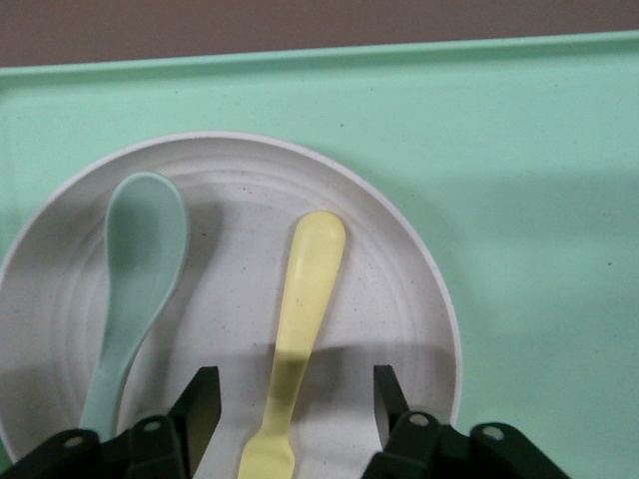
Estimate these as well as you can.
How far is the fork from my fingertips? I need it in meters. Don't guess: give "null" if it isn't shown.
0.022
